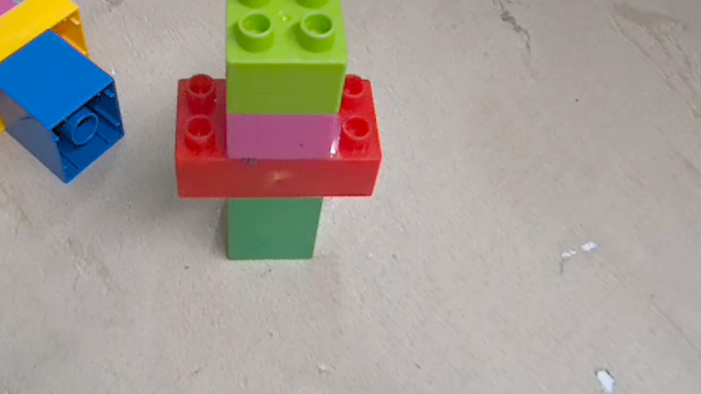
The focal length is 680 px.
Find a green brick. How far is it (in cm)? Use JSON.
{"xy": [280, 12], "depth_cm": 17.6}
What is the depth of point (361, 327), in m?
0.235
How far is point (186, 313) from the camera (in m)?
0.235
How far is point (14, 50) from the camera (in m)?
0.255
